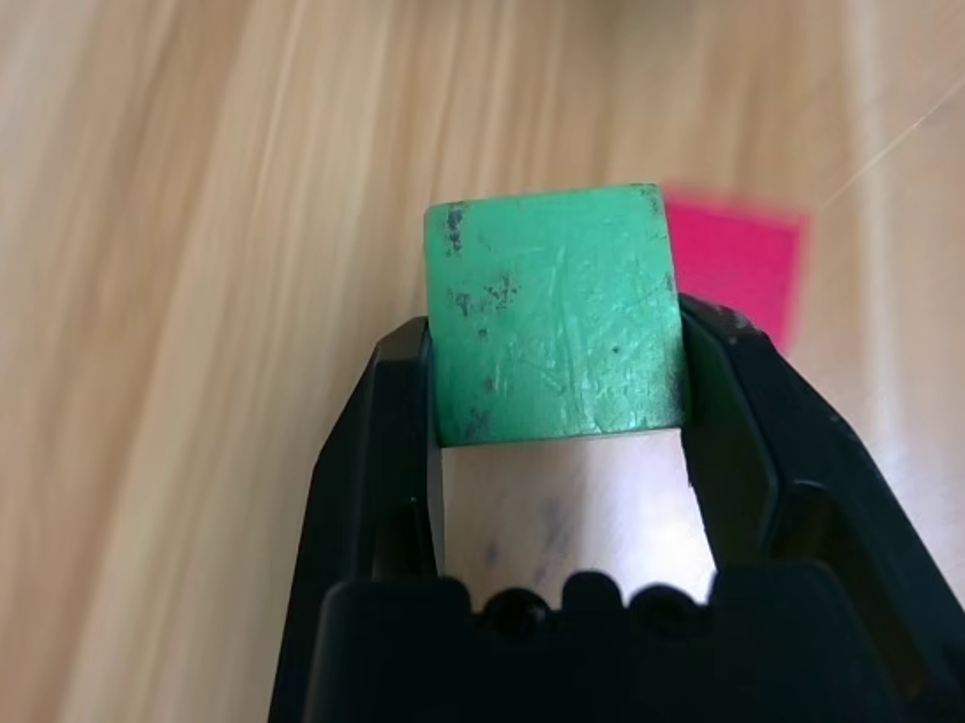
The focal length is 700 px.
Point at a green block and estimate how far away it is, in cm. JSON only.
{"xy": [549, 286], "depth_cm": 11.1}
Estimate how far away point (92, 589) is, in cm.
20.3
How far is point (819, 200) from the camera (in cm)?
22.8
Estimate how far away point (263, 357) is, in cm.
22.3
